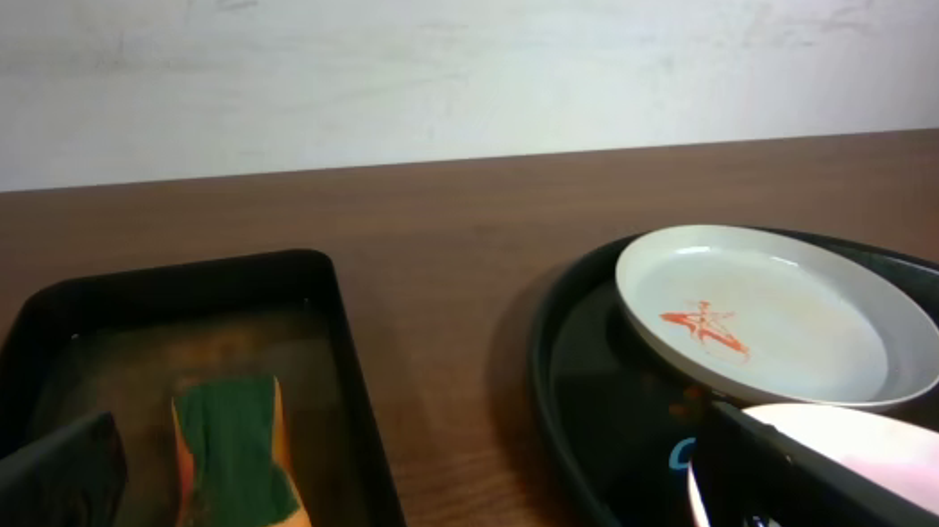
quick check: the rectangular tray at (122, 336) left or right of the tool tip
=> Left, that's it.
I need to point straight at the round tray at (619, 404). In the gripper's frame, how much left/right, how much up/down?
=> The alignment correction needed for the round tray at (619, 404) in the tool frame is 11.7 centimeters to the right and 15.9 centimeters down.
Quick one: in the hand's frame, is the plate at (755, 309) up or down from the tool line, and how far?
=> The up/down offset of the plate at (755, 309) from the tool axis, in the gripper's own frame, is 15.0 centimeters down.
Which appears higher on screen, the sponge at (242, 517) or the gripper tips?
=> In the image, the gripper tips appear higher than the sponge at (242, 517).
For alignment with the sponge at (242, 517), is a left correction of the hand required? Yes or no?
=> Yes.
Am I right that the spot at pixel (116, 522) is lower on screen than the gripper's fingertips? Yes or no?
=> Yes.
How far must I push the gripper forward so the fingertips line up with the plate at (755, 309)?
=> I'd say 26.3 centimeters.
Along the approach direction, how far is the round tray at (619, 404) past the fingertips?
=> Approx. 18.1 centimeters.
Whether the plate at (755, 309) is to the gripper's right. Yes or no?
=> Yes.
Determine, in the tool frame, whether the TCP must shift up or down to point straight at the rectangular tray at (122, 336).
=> For pointing at the rectangular tray at (122, 336), the required vertical shift in the gripper's frame is down.
